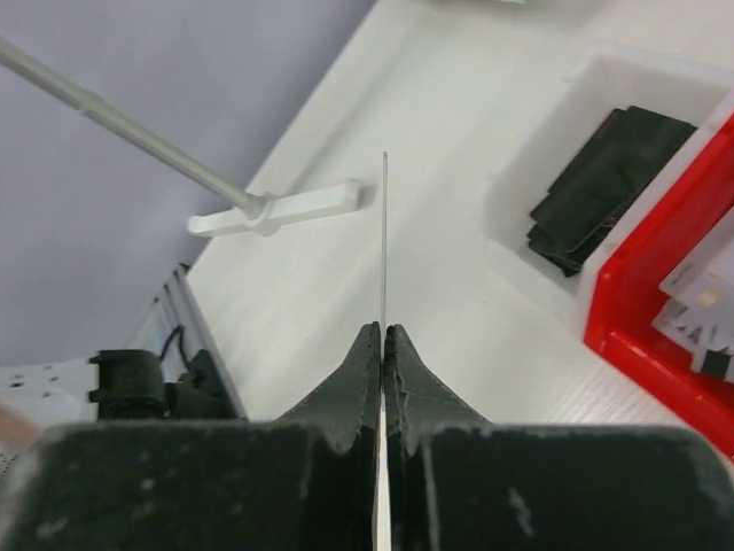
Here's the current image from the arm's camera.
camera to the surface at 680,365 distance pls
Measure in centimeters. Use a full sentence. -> Looking through the camera, the surface at 680,365 is about 29 centimeters away.
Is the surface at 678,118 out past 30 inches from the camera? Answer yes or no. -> no
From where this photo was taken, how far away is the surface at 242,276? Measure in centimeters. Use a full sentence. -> The z-distance from the camera to the surface at 242,276 is 70 centimeters.
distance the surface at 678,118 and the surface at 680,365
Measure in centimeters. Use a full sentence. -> Taking depth into account, the surface at 678,118 and the surface at 680,365 are 18 centimeters apart.
